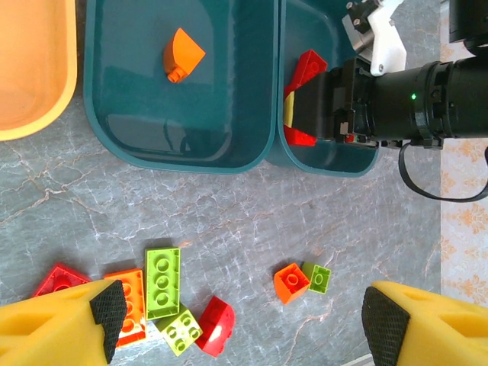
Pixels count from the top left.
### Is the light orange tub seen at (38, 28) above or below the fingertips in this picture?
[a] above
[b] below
[a] above

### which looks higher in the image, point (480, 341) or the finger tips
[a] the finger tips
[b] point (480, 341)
[a] the finger tips

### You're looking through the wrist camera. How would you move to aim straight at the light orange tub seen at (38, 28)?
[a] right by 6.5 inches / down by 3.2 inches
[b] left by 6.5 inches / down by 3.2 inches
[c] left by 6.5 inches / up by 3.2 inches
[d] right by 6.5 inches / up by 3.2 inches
[c] left by 6.5 inches / up by 3.2 inches

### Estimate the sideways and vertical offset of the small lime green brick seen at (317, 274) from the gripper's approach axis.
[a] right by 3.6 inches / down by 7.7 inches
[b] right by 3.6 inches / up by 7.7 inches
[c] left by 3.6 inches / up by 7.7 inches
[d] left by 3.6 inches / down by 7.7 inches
[a] right by 3.6 inches / down by 7.7 inches

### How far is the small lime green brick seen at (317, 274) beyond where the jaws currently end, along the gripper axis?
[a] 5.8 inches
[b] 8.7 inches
[b] 8.7 inches

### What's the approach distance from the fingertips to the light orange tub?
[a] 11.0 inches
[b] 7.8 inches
[b] 7.8 inches

